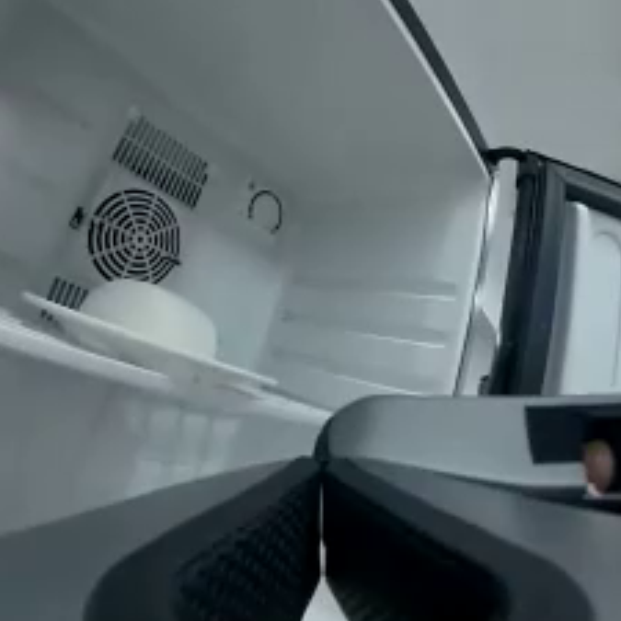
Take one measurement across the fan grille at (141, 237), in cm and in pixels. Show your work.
True size ≈ 7.2 cm
Opposite edges: (89, 237), (178, 237)
Size in the image = 178 - 89 = 89 px
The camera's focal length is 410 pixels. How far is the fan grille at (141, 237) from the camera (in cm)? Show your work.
Distance from the camera = focal length · true size / size in the image = 410 · 7.2 / 89 = 33.2 cm
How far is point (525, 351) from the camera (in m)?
0.279
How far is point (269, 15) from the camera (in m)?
0.241
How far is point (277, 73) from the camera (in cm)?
28.9
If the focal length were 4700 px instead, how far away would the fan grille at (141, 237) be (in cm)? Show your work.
Distance from the camera = focal length · true size / size in the image = 4700 · 7.2 / 89 = 380.2 cm
